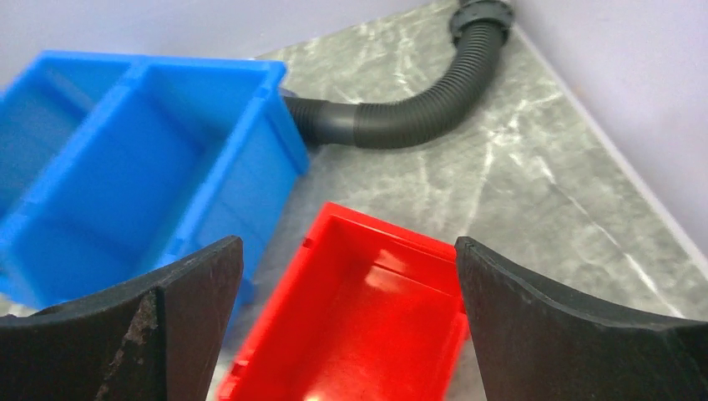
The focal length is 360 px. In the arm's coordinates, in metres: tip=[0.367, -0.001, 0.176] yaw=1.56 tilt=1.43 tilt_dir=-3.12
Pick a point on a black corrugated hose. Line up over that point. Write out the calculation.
Black corrugated hose: at (404, 123)
Going straight down, the gripper lands at: (396, 330)
Offset right in the image: about 0.020 m
Offset up in the image: about 0.183 m
Image right, in the arm's axes = (cos(yaw), sin(yaw)) = (cos(1.56), sin(1.56)) = (0.011, 1.000)
Image up, in the arm's axes = (-sin(yaw), cos(yaw)) = (-1.000, 0.011)
Move = offset right * image right + offset up * image up = 0.020 * (0.011, 1.000) + 0.183 * (-1.000, 0.011) = (-0.183, 0.022) m
New position = tip + move = (0.367, -0.001) + (-0.183, 0.022) = (0.184, 0.021) m
Distance to move = sqrt((-0.183)^2 + 0.022^2) = 0.184 m
Lined up already (within 0.02 m)? 0.184 >= 0.02, so no
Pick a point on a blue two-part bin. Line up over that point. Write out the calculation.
Blue two-part bin: at (154, 154)
Going straight down, the gripper lands at: (396, 330)
Offset right in the image: about -0.230 m
Offset up in the image: about 0.165 m
Image right, in the arm's axes = (cos(yaw), sin(yaw)) = (cos(1.56), sin(1.56)) = (0.011, 1.000)
Image up, in the arm's axes = (-sin(yaw), cos(yaw)) = (-1.000, 0.011)
Move = offset right * image right + offset up * image up = -0.230 * (0.011, 1.000) + 0.165 * (-1.000, 0.011) = (-0.168, -0.228) m
New position = tip + move = (0.367, -0.001) + (-0.168, -0.228) = (0.199, -0.229) m
Distance to move = sqrt((-0.168)^2 + (-0.228)^2) = 0.283 m
Lined up already (within 0.02 m)? 0.283 >= 0.02, so no
